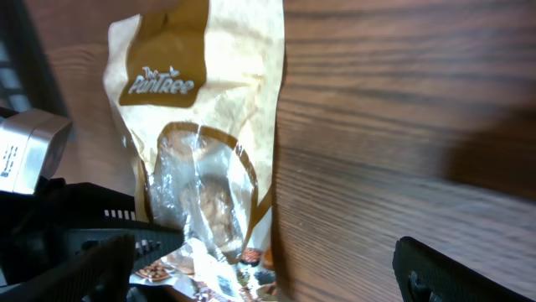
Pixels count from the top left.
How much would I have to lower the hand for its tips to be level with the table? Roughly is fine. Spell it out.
Six centimetres
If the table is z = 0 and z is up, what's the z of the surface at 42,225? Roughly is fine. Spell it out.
Eleven centimetres
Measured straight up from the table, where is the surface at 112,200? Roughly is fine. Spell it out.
Six centimetres
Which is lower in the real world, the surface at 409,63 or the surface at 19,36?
The surface at 409,63
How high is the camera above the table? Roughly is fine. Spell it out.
Twelve centimetres
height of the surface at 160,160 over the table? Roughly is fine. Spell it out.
Four centimetres
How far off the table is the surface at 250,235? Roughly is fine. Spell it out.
Two centimetres
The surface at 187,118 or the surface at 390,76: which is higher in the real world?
The surface at 187,118
